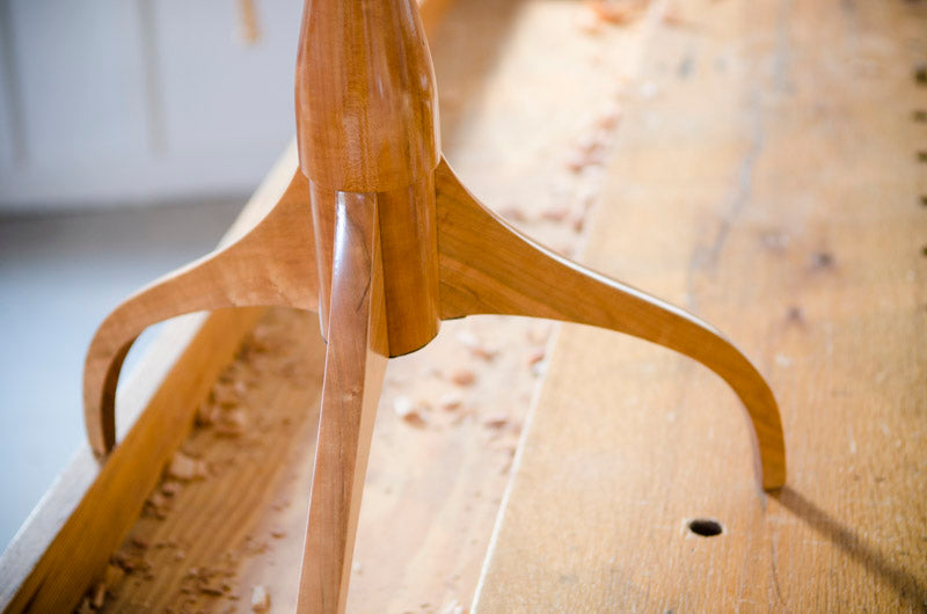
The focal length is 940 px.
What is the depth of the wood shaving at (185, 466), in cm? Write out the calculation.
Opposite edges: (170, 462), (206, 476)
True span: about 3.9 cm
Apparent span = sqrt((206 - 170)^2 + (476 - 462)^2) = 39 px
Distance = focal length * true span / apparent span = 940 * 3.9 / 39 = 94.0 cm
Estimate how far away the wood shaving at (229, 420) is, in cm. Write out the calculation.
Opposite edges: (215, 421), (248, 421)
True span: about 3.6 cm
Apparent span = 248 - 215 = 33 px
Distance = focal length * true span / apparent span = 940 * 3.6 / 33 = 102.5 cm
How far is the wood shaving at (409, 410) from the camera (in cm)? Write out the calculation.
Opposite edges: (395, 398), (423, 427)
True span: about 4.3 cm
Apparent span = sqrt((423 - 395)^2 + (427 - 398)^2) = 40 px
Distance = focal length * true span / apparent span = 940 * 4.3 / 40 = 101.0 cm
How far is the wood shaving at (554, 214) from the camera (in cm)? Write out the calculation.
Opposite edges: (541, 215), (569, 214)
True span: about 4.0 cm
Apparent span = sqrt((569 - 541)^2 + (215 - 214)^2) = 28 px
Distance = focal length * true span / apparent span = 940 * 4.0 / 28 = 134.3 cm
